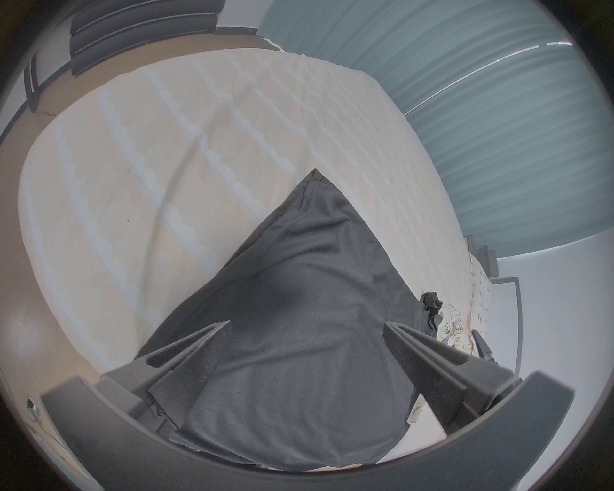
Prompt: How far would I have to move to get from the surface at x=259, y=386 to the surface at x=287, y=339 in a straight line, in mm? A rough figure will do. Leave out the unit.
Response: 61

Prompt: distance from camera to the surface at x=409, y=221, in mm? A rough figure will do. Leave out the unit.
Response: 392

Prompt: Please compute the straight-line distance between the surface at x=188, y=229 and the surface at x=406, y=226. Give it in mm. A rough figure will do. Leave out the unit.
Response: 436

Prompt: What's the as-the-crow-flies distance from the surface at x=266, y=368 to the surface at x=189, y=261, in mm? A rough figure will do. Leave out the unit.
Response: 136

